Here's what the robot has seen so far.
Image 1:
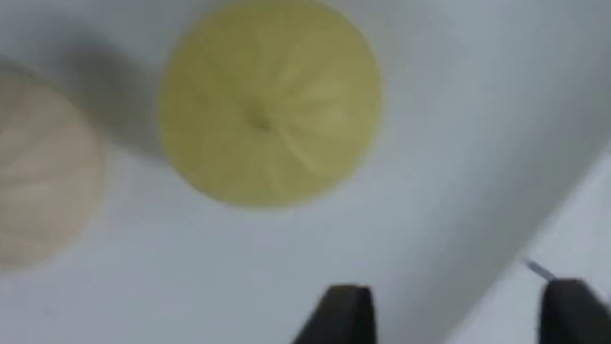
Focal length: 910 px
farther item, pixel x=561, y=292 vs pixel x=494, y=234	Pixel x=494, y=234.
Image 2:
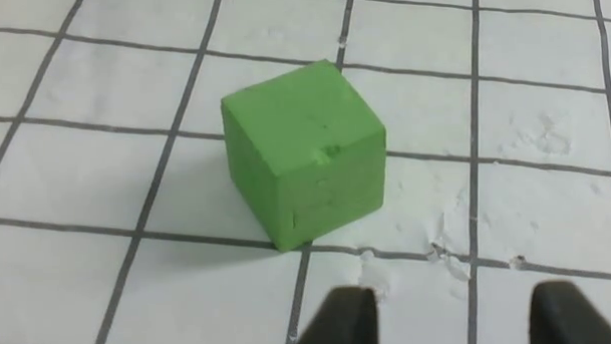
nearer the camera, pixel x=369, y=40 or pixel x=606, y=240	Pixel x=606, y=240.
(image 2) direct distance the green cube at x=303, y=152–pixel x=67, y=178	82 mm.
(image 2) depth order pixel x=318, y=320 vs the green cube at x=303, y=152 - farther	The green cube at x=303, y=152.
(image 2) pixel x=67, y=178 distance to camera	283 mm.
